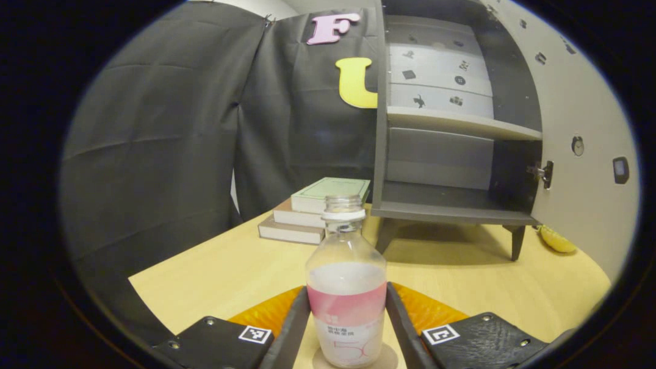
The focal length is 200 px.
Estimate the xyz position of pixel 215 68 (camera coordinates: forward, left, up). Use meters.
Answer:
(0.699, 0.593, 0.667)

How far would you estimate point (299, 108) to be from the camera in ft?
2.87

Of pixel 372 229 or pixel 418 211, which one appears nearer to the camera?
pixel 418 211

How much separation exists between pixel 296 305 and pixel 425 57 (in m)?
0.81

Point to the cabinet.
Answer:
[446, 127]

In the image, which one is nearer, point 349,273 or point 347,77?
point 349,273

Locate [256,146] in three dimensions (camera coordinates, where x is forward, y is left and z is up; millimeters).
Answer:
(956, 376, 224)

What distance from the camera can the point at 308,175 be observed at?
0.93m

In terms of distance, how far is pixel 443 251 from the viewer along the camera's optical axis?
0.38 metres

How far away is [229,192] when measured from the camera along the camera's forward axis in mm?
919

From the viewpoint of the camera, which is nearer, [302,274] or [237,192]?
[302,274]

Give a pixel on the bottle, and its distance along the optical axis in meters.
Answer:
[346, 300], 0.102 meters

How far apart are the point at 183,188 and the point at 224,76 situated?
66.6 cm

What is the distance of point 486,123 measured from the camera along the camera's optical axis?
25.1 cm

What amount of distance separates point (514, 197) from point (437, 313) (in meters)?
0.50

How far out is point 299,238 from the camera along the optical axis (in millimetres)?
470

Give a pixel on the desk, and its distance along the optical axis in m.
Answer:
(215, 273), 0.307 m

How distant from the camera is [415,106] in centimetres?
54.9

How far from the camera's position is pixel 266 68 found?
86.0 cm

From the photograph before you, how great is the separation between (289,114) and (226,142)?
1.176 feet
